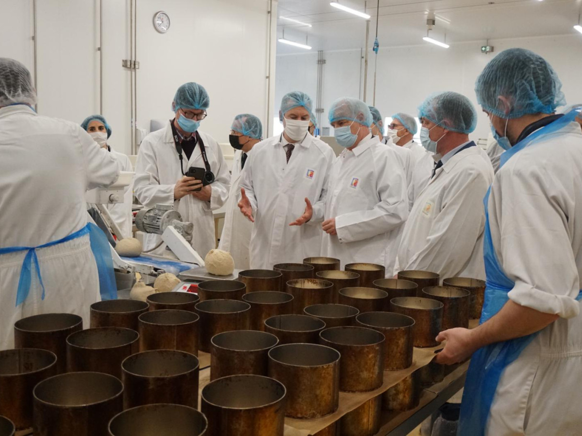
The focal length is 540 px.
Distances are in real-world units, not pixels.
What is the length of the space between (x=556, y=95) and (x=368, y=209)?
1410 millimetres

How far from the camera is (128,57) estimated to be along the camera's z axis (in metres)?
4.77

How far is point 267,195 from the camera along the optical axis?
9.93 feet

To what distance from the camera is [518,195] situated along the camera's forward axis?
1123mm

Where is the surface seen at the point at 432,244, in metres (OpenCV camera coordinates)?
(0.50, 0.09, 1.87)

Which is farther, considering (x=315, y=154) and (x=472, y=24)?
(x=472, y=24)

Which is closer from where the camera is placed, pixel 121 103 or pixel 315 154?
pixel 315 154

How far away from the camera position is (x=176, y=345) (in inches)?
42.8

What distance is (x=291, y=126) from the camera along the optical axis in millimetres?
2977

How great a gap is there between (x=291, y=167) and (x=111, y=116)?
2401mm

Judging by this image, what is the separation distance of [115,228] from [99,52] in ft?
8.86

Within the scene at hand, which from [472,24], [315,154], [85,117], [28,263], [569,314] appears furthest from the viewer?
[472,24]

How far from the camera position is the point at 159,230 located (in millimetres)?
2347

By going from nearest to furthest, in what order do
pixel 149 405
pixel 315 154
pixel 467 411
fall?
1. pixel 149 405
2. pixel 467 411
3. pixel 315 154

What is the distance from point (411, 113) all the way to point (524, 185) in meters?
9.46

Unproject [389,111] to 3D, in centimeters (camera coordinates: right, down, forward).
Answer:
(194, -208, 1044)

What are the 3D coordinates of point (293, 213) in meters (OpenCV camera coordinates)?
(0.01, -0.03, 3.00)

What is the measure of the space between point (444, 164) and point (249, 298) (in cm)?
106

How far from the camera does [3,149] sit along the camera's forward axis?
5.38 feet

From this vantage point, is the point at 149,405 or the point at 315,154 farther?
the point at 315,154

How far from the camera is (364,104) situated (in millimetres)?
2817

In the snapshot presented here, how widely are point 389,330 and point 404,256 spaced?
103 cm

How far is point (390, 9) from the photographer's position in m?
7.46
